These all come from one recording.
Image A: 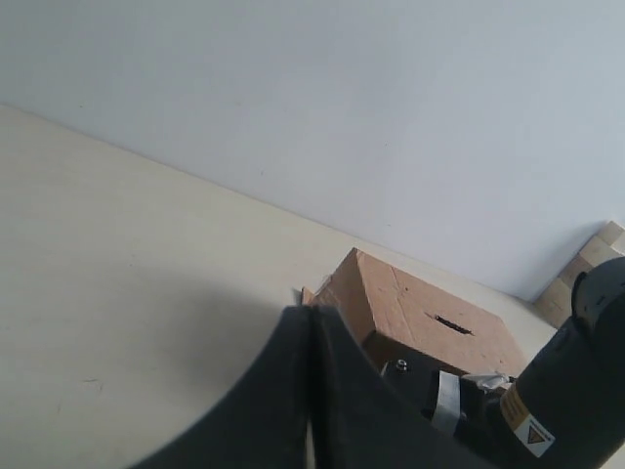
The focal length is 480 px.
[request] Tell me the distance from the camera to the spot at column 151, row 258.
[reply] about 489 millimetres
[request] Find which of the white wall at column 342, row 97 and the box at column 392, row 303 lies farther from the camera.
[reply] the white wall
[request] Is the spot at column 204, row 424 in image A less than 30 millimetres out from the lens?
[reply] nope
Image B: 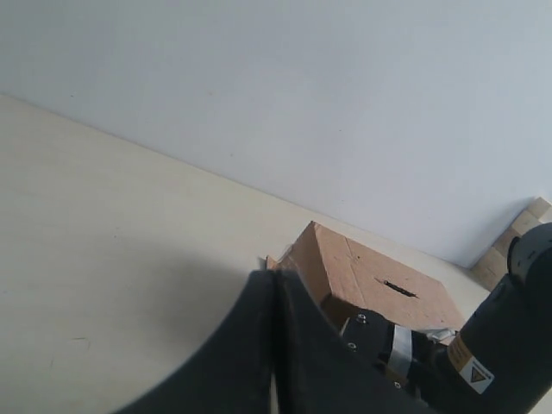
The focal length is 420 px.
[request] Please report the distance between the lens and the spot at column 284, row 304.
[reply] about 95 millimetres
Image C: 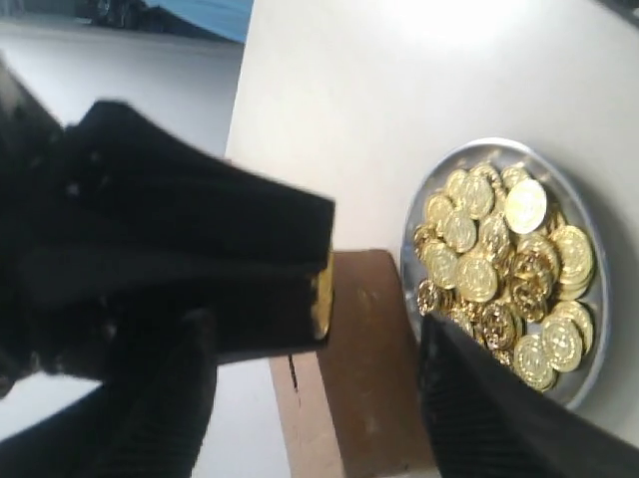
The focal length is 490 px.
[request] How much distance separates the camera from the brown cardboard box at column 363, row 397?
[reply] about 406 millimetres
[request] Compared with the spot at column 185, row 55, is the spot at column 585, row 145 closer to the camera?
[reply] yep
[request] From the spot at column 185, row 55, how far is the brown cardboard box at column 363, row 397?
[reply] about 1430 millimetres
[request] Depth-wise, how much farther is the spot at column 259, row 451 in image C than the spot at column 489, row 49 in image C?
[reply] about 386 millimetres
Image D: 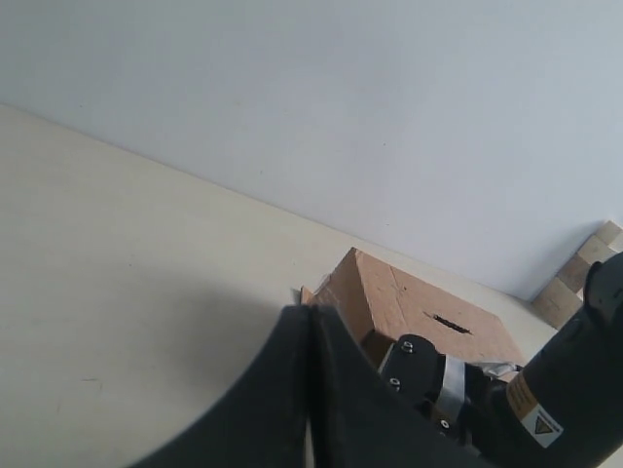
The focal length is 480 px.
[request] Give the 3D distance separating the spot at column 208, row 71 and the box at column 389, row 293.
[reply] about 381 millimetres
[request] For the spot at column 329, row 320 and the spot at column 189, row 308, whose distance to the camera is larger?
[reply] the spot at column 189, row 308
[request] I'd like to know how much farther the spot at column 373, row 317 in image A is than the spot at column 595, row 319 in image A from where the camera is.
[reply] about 149 millimetres
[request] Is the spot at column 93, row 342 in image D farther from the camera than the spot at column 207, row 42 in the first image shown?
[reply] nope
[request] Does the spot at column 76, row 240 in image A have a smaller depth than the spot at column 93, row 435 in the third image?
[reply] nope
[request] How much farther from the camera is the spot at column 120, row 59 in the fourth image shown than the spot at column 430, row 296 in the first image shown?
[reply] 114 millimetres
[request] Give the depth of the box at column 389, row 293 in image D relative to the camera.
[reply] about 445 millimetres
